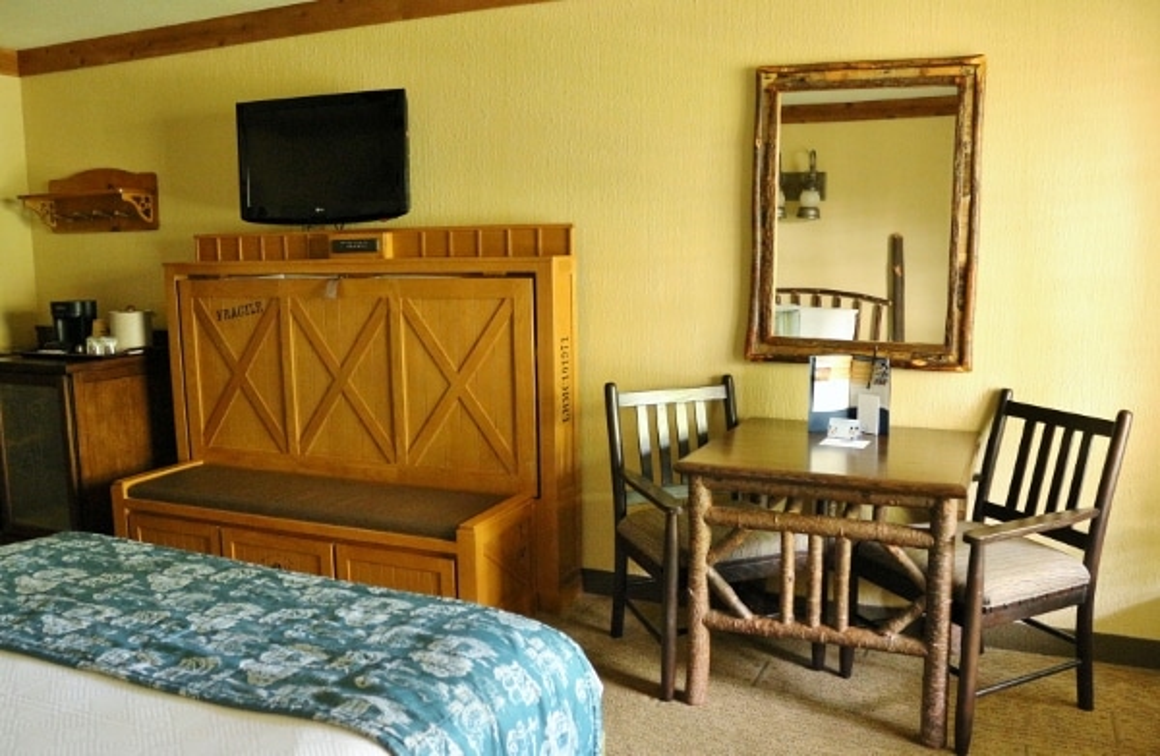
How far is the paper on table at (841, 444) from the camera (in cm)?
281.2
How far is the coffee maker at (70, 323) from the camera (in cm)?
422.3
